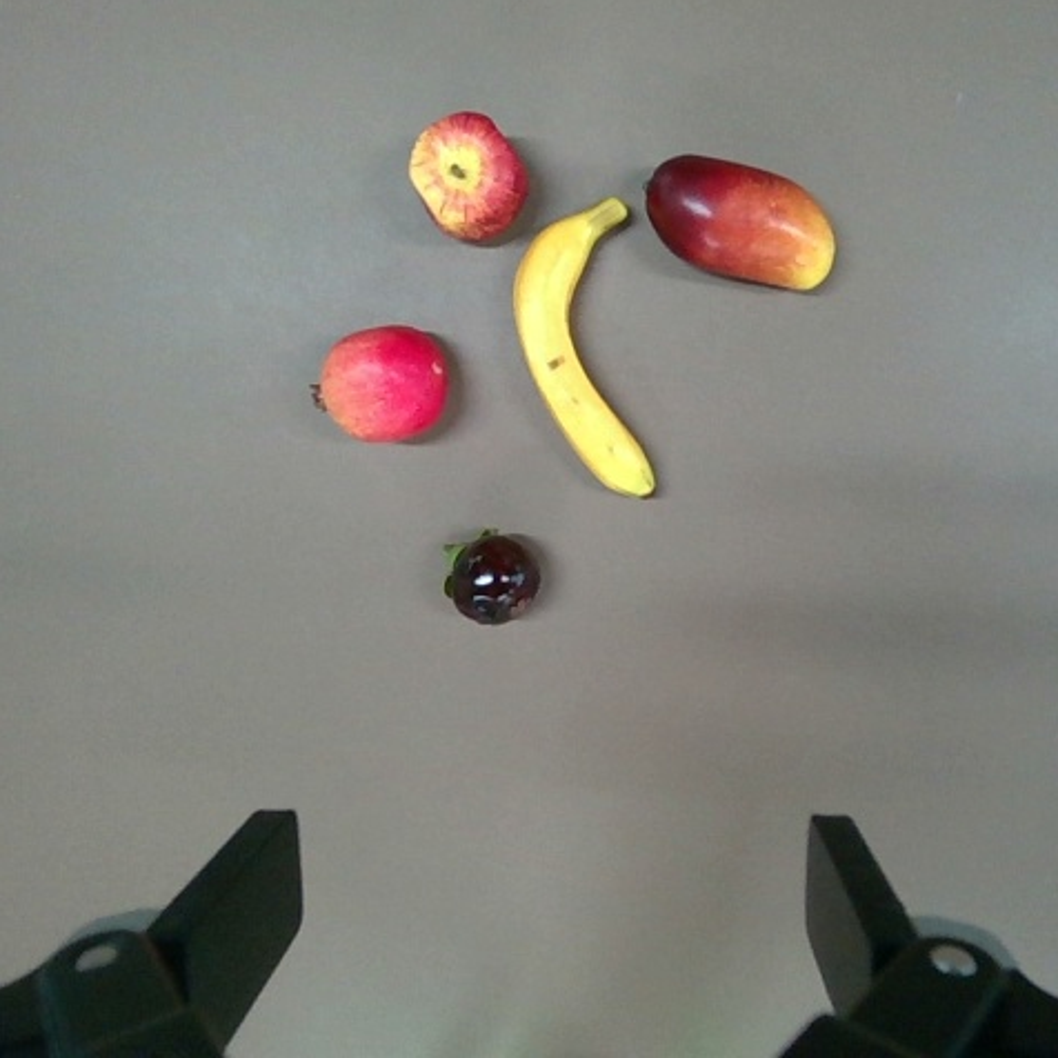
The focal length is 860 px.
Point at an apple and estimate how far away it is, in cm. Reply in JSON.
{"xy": [470, 178], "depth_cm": 50.3}
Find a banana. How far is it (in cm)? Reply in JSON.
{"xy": [552, 263], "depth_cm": 53.5}
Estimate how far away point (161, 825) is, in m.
0.670
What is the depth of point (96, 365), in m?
0.602
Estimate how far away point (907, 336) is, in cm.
56.8
